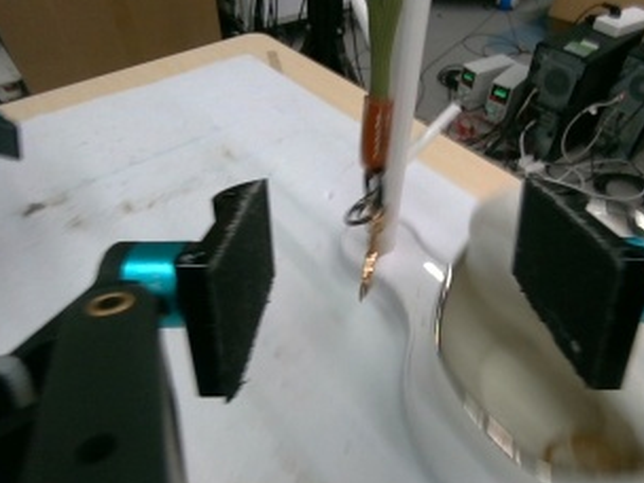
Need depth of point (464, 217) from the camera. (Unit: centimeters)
36.4 centimeters
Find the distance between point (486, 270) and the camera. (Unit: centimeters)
21.3 centimeters
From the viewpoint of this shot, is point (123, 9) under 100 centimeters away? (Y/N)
N
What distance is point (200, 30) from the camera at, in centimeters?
187.3 centimeters
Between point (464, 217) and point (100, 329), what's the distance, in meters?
0.333 meters
